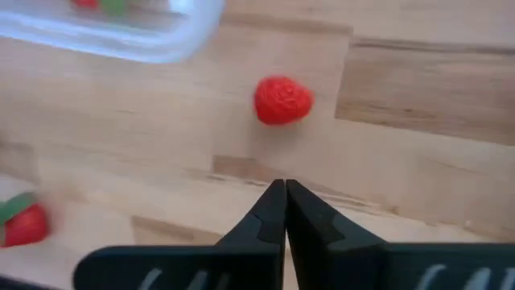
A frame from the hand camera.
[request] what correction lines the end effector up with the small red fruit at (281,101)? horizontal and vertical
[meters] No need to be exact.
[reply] left by 0.00 m, up by 0.03 m
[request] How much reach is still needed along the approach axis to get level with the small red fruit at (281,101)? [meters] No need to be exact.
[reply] 0.03 m
